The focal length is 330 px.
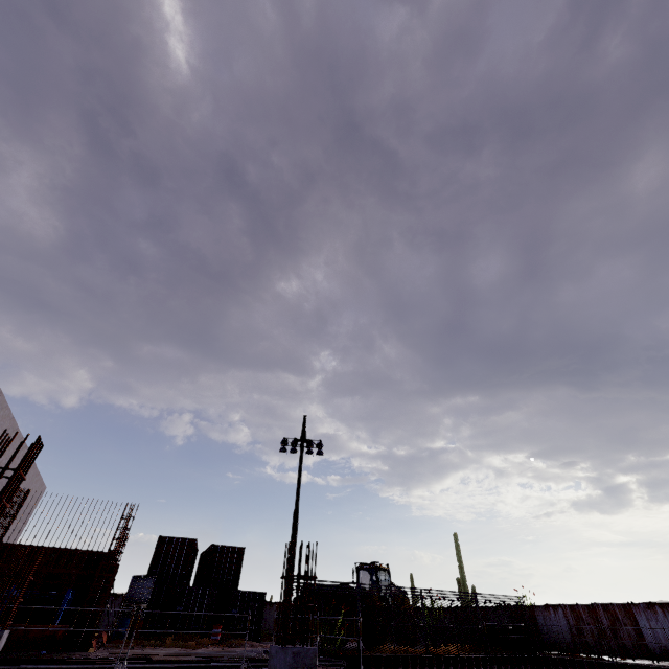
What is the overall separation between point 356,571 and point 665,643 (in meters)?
15.9

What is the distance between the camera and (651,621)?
17.1 metres

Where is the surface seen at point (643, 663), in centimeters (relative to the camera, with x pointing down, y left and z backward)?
(1609, -1512, -1638)

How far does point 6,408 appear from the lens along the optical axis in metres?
22.8

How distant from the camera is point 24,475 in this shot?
5.36 meters

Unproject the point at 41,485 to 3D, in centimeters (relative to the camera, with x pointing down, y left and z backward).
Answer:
(1610, 3125, -3566)

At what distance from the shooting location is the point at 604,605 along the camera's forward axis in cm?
1888

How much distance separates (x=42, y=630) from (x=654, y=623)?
27403 mm

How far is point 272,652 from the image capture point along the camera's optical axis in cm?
548

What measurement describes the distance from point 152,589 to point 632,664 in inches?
966

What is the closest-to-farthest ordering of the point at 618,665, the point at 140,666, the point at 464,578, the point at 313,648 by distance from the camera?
the point at 313,648, the point at 140,666, the point at 618,665, the point at 464,578

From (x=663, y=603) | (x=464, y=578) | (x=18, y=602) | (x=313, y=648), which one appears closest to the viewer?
(x=313, y=648)

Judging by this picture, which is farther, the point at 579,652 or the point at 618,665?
the point at 579,652

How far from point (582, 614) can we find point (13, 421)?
130 ft

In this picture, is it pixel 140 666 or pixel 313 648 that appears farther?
pixel 140 666

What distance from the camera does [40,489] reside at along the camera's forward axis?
3581cm

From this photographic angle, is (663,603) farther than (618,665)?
Yes

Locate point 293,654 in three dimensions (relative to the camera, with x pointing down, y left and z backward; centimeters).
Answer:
(502, 65, -525)

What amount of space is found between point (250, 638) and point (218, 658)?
37.9 feet

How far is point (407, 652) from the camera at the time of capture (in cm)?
1639

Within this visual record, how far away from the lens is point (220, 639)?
1958 centimetres

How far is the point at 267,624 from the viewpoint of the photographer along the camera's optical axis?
27703 mm

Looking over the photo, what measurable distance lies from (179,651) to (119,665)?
469cm
